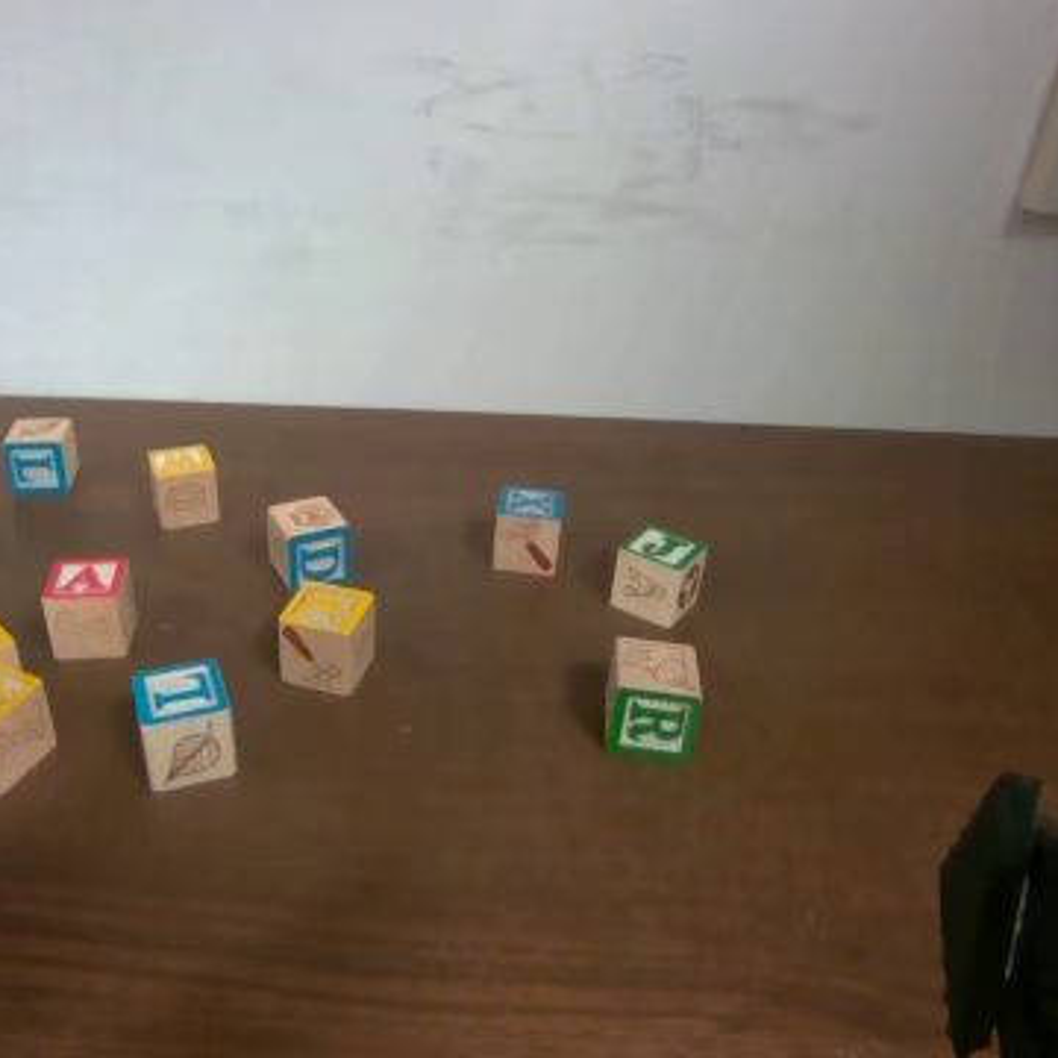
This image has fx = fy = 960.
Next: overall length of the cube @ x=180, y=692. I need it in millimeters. Probably 42 millimeters.
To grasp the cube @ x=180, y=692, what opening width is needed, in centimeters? Probably around 2.9 centimeters.
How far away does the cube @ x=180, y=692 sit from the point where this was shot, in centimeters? 32.9 centimeters or so.
